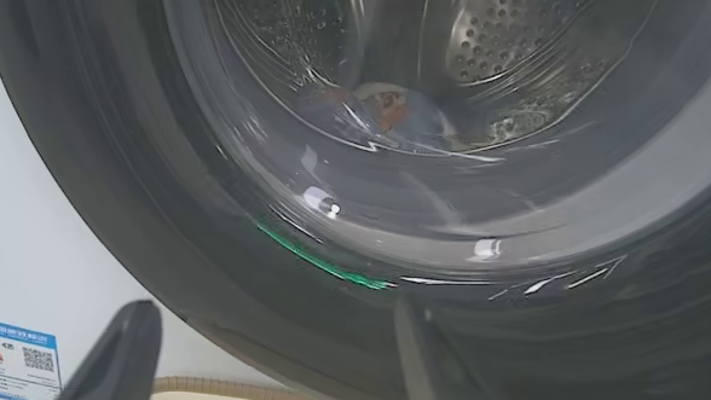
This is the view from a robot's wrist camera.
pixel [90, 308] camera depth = 42.1 centimeters
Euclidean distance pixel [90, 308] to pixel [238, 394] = 13.0 centimeters
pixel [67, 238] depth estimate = 38.7 centimeters
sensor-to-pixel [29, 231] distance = 38.4 centimeters
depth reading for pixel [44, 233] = 38.5 centimeters
